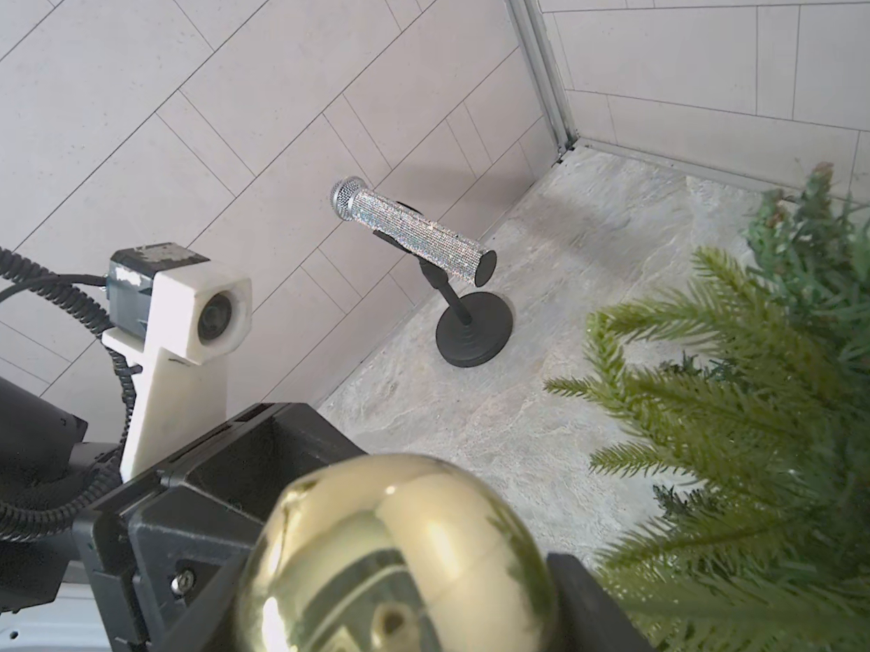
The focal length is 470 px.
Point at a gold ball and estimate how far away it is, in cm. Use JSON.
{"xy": [397, 599], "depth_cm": 7.0}
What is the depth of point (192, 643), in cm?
6.9
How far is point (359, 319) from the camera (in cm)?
80.6
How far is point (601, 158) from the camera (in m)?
0.73
